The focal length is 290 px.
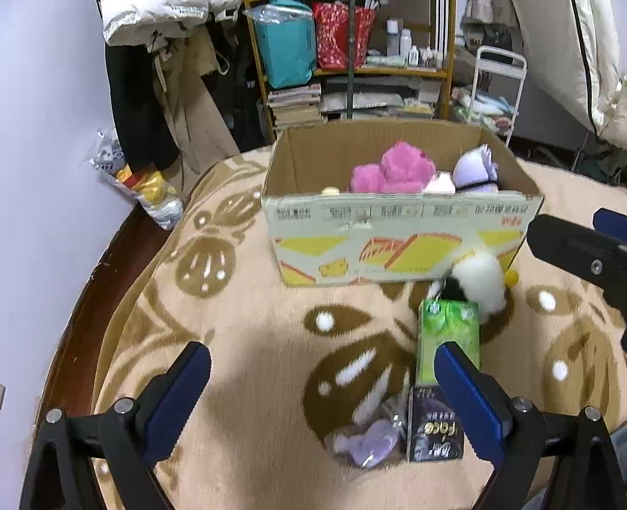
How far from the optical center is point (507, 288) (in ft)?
0.85

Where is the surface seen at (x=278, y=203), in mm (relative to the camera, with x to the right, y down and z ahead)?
(-26, -37, 205)

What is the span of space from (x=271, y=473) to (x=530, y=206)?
313 millimetres

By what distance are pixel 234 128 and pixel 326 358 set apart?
101.3 centimetres

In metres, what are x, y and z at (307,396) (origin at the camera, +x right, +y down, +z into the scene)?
(-0.006, 0.119, 0.222)

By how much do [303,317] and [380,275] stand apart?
0.08 metres

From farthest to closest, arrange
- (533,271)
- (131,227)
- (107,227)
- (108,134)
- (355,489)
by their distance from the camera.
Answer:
(131,227), (107,227), (108,134), (533,271), (355,489)

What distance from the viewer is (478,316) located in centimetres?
22.4

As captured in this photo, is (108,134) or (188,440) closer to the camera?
(188,440)

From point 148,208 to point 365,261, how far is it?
1.03 meters

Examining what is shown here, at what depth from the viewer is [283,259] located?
0.829 ft

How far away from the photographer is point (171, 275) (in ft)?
1.11

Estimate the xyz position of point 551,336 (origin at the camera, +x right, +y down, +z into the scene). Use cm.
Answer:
(25.2, 8.4, 21.6)

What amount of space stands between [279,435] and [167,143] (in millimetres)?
947

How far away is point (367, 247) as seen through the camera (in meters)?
0.24

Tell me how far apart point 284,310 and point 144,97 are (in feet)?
2.76

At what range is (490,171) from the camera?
9.65 inches

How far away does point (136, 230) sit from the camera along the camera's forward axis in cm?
106.7

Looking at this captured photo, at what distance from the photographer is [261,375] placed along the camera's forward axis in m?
0.24

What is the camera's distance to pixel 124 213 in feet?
3.28

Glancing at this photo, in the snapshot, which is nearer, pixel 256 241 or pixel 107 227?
pixel 256 241

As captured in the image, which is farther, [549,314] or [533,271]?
[533,271]

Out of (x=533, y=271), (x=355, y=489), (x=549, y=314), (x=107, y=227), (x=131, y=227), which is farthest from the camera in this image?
(x=131, y=227)
